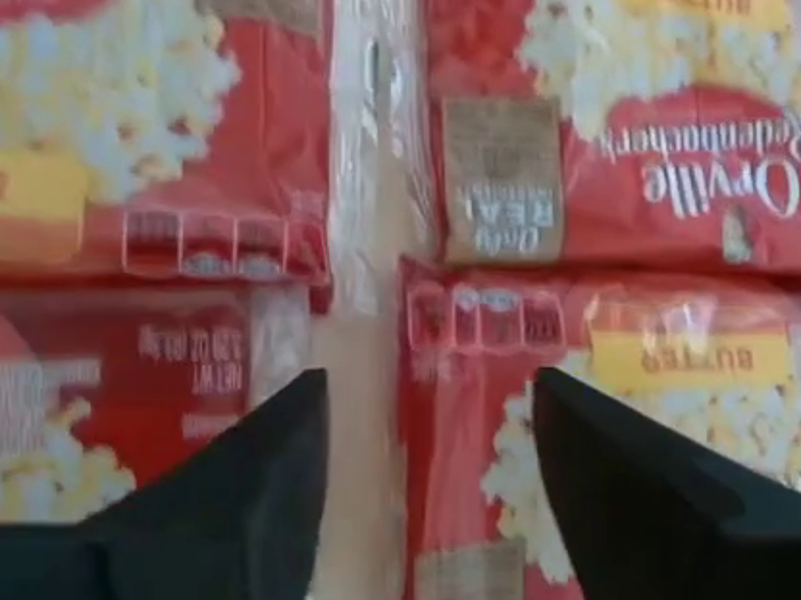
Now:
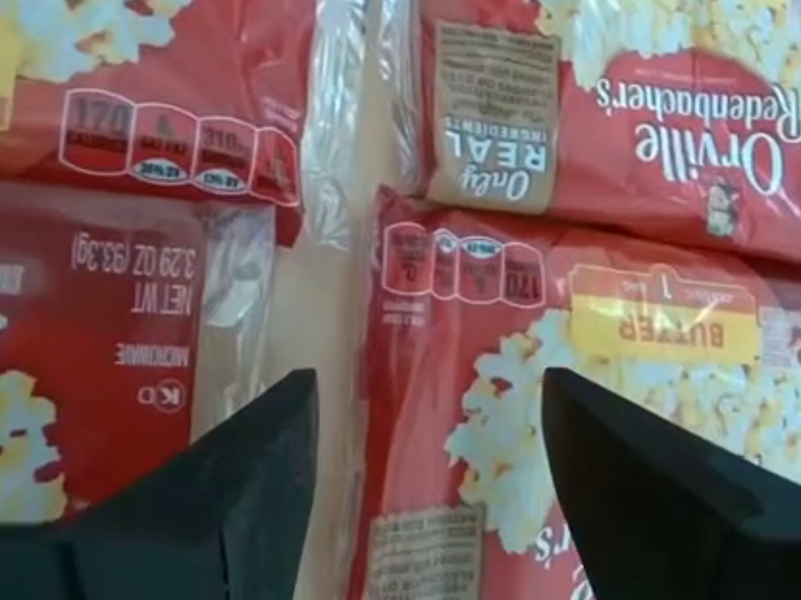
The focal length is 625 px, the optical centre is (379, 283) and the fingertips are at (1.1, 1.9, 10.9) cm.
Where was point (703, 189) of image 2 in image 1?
[716, 219]
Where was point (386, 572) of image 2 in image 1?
out of view
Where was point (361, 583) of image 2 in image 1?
out of view
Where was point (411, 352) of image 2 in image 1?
[441, 404]
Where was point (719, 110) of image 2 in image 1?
[727, 141]
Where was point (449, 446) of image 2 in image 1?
[484, 486]
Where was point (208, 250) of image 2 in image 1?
[252, 329]
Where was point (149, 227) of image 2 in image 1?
[200, 316]
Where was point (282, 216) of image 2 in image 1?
[314, 291]
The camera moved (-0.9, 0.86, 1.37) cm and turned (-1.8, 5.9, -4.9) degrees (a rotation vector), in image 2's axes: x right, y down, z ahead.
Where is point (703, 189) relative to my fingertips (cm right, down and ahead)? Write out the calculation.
Same point in image 1: (716, 219)
Lens distortion: small
Corrected for the turn = (716, 219) rotated by (1.8, -5.9, 4.9) degrees = (643, 228)
Disparity in x = 643 − 703 = -60 px
Pixels from centre = 643 − 379 = 264 px
Depth = (focal length × move right − pixels from centre × move ahead) / disparity = (625 × (-0.9) − 264 × 1.37) / (-60) = (-562.5 − 361.68) / (-60) = -924.18 / (-60) = 15.4 cm
Right of the camera = (x − centre x) × depth / focal length = (703 − 379) × 15.4 / 625 = 8.0 cm
Down from the camera = (y − centre y) × depth / focal length = (189 − 283) × 15.4 / 625 = -2.3 cm
Offset = (right, down, depth) − fingertips = (8.0, -2.3, 15.4) − (1.1, 1.9, 10.9) = (6.9, -4.2, 4.5) cm
Between the fingers? no
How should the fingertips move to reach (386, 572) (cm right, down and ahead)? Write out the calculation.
Same point in image 1: out of view, so can't triangulate
Estimated depth ≈ 11.9 cm
Right of the camera = (x − centre x) × depth / focal length = (386 − 379) × 11.9 / 625 = 0.1 cm
Down from the camera = (y − centre y) × depth / focal length = (572 − 283) × 11.9 / 625 = 5.5 cm
Offset = (right, down, depth) − fingertips = (0.1, 5.5, 11.9) − (1.1, 1.9, 10.9) = (-1.0, 3.6, 1.0) cm
Between the fingers? no
